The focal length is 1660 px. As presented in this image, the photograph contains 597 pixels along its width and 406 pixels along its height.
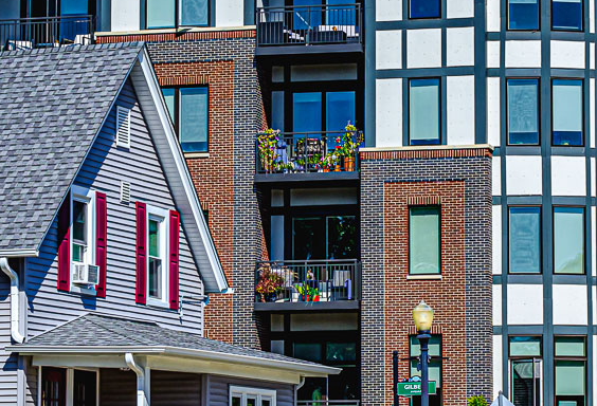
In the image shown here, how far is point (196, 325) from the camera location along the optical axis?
3607 centimetres

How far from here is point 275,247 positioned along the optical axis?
51.7 meters

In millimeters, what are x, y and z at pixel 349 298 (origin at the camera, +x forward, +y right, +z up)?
(50005, 1545, -2884)

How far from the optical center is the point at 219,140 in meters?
50.9

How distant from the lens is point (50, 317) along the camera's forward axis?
97.9 feet

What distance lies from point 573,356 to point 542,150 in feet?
20.2

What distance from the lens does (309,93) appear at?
52141mm

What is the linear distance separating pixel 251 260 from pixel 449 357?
22.7 feet

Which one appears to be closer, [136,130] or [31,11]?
[136,130]

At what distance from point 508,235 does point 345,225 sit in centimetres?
529

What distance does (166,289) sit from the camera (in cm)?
3467

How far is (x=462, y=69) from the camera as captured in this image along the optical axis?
162 ft

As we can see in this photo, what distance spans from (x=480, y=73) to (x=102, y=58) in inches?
733

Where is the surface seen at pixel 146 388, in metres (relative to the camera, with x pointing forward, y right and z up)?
(27.98, -2.55, -3.13)

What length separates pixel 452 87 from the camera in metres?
49.5

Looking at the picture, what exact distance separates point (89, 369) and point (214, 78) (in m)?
21.8

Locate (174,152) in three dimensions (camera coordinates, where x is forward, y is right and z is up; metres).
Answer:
(34.44, -2.56, 1.03)

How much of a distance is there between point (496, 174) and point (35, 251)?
925 inches

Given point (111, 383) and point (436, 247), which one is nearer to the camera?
point (111, 383)

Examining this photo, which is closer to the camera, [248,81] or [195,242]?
[195,242]

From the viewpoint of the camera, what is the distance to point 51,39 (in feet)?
172
